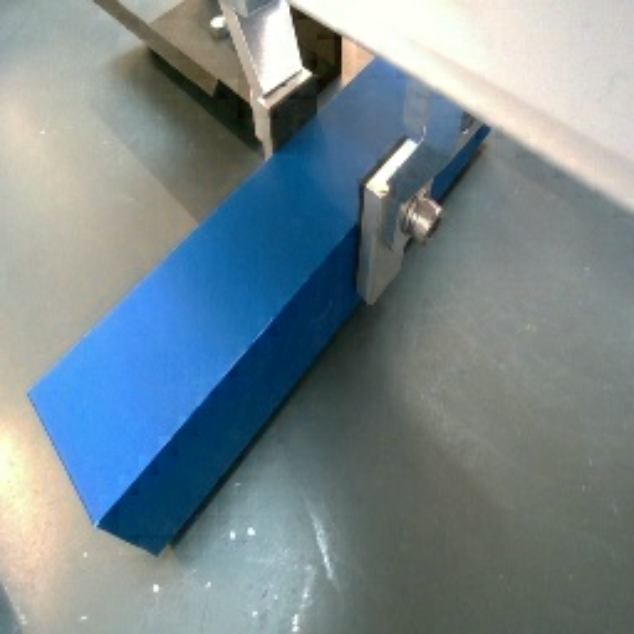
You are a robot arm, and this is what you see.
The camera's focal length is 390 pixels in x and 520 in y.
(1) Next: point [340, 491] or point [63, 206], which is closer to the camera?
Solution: point [340, 491]
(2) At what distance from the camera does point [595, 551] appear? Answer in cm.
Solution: roughly 11.6 centimeters
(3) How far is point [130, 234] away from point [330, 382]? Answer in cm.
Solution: roughly 11.1 centimeters
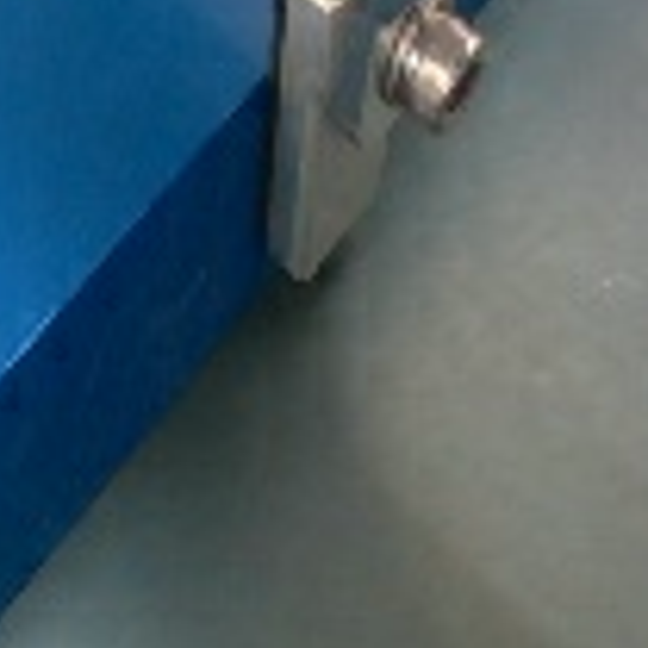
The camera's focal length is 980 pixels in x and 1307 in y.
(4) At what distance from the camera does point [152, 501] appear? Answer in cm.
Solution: roughly 13.3 centimeters
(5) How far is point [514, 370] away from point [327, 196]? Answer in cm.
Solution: roughly 3.8 centimeters
